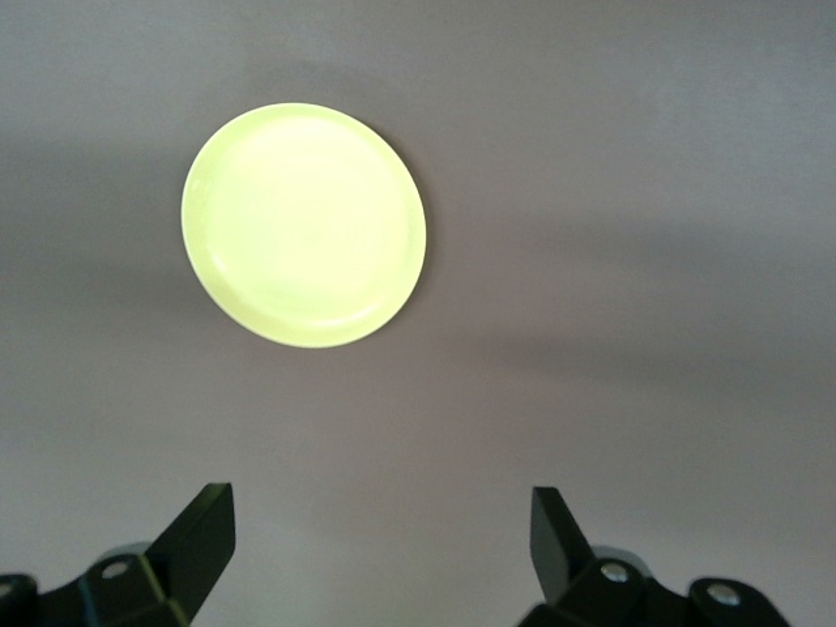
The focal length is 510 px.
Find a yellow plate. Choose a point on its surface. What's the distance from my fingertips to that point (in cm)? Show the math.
Where the fingertips would meet: pixel (388, 499), depth ≈ 16.4 cm
Yellow plate: pixel (306, 229), depth ≈ 39.4 cm
Forward = object depth - fingertip depth = 39.4 - 16.4 = 23.0 cm
Right of the fingertips ≈ -7.9 cm
Down from the fingertips ≈ -12.7 cm
Straight-line distance = √(forward² + right² + down²) = √(23.0² + (-7.9)² + (-12.7)²) = 27.4 cm
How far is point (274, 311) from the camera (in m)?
0.418
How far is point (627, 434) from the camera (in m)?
0.451
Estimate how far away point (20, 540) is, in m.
0.535
